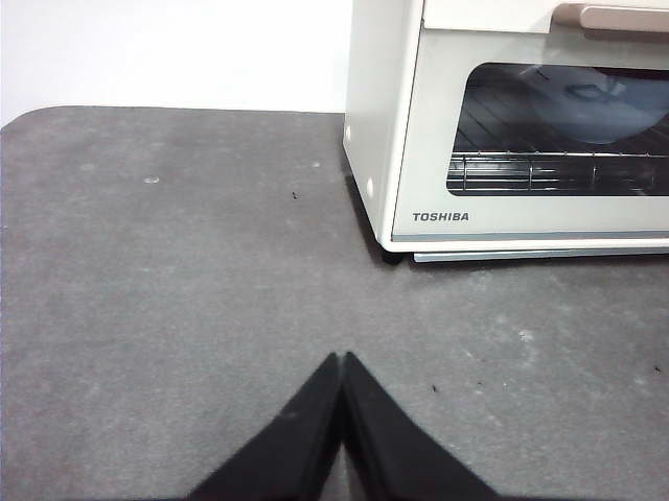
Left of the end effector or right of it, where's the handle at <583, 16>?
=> right
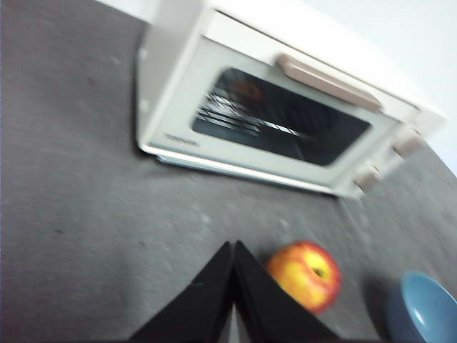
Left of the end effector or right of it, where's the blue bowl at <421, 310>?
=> right
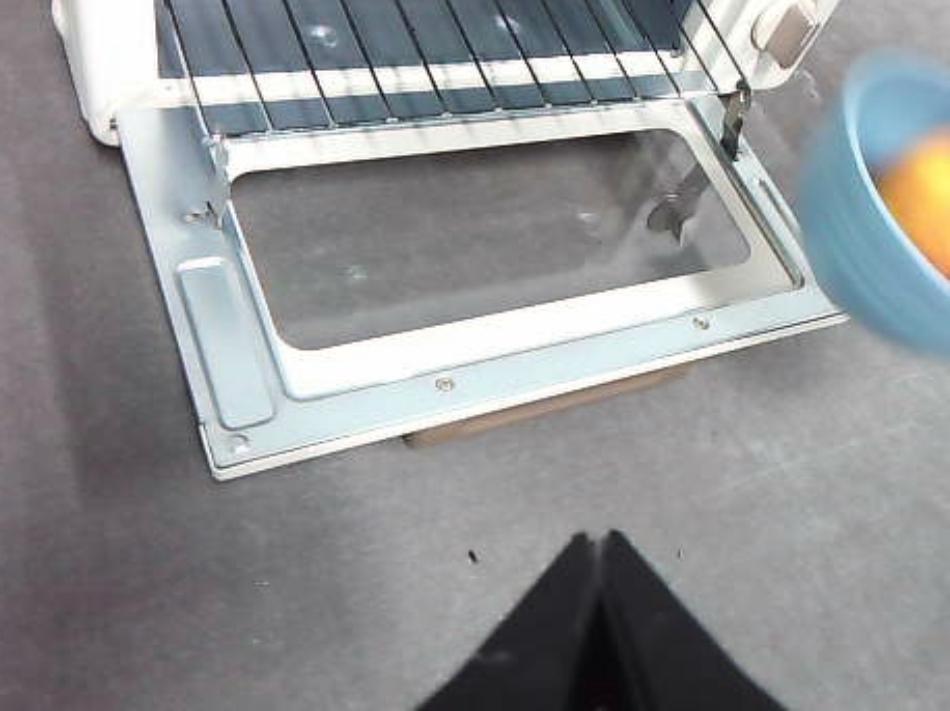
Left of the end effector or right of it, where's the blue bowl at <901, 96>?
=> right
